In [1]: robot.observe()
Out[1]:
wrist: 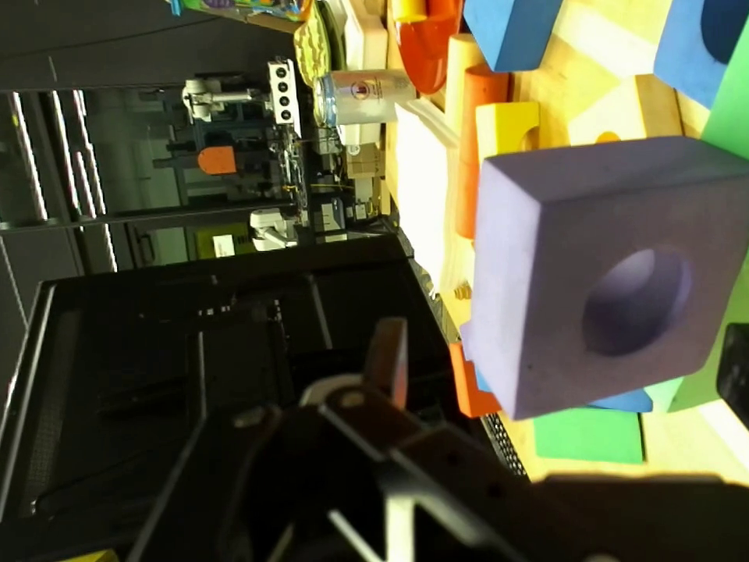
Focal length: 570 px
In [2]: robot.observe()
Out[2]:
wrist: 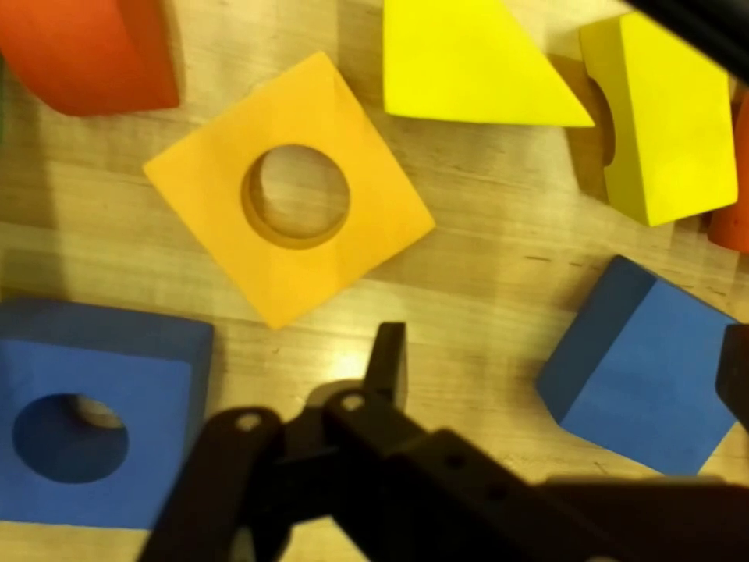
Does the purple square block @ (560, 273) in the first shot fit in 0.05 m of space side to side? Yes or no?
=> no
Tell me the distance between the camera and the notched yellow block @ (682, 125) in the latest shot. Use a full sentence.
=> From the lens, the notched yellow block @ (682, 125) in the latest shot is about 0.208 m away.
